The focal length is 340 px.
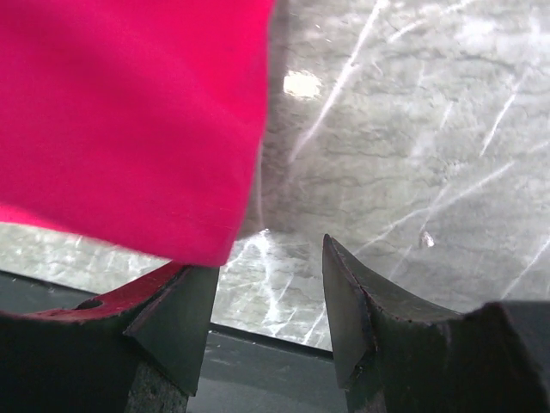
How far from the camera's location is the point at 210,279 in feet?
0.43

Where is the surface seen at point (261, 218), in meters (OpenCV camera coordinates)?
(-0.011, 0.007, 0.191)

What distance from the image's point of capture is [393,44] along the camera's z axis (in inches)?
6.43

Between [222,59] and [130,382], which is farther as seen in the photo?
[222,59]

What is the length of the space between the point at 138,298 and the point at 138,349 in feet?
0.05

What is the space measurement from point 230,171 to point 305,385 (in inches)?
5.16

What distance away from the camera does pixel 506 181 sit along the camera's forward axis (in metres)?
0.16

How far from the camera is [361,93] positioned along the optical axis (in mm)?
170

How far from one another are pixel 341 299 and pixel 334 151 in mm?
95

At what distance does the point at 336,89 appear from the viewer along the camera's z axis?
0.17m

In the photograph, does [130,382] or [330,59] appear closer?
[130,382]

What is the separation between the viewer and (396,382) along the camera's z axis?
0.197 feet

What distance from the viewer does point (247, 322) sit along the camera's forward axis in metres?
0.20

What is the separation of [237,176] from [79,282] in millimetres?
139

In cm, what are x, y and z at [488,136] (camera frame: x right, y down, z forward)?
(9.9, -3.3, 16.0)

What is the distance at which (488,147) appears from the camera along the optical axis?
16.0cm
